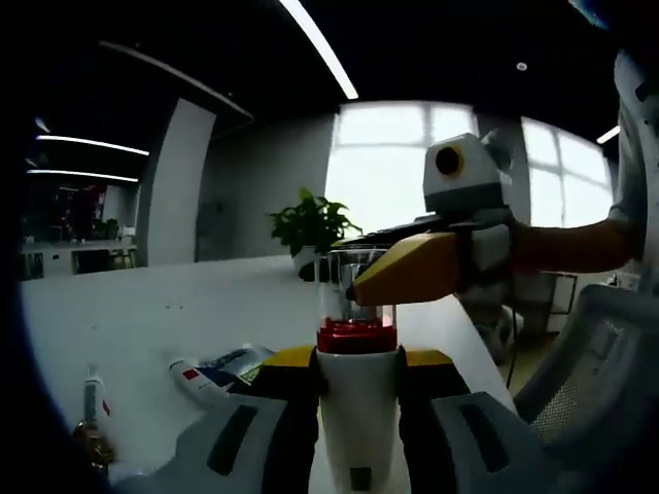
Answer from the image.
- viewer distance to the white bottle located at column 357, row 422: 0.083 metres.
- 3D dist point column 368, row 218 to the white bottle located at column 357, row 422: 2.264 metres.
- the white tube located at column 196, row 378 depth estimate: 0.147 metres.
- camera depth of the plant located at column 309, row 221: 0.903 metres.
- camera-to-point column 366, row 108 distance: 2.244 metres.
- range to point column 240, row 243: 2.648 metres.
